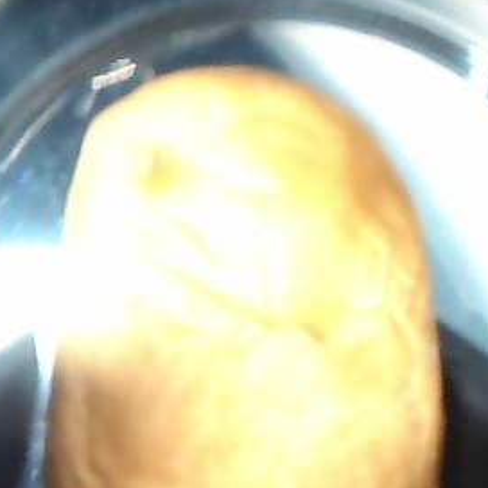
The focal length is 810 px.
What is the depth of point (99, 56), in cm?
15.1
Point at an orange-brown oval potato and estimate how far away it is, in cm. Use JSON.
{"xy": [248, 402], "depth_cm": 8.7}
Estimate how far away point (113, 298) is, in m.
0.093
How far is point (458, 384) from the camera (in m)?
0.097
